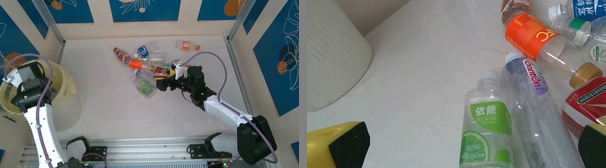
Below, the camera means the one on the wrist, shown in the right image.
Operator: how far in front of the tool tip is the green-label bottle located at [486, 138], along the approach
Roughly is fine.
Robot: 10 centimetres ahead.
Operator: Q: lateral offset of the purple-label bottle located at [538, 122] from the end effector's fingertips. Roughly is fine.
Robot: 7 centimetres right.
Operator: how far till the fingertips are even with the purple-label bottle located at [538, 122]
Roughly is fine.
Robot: Something like 11 centimetres.
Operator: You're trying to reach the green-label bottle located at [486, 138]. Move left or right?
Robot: Right for the green-label bottle located at [486, 138].
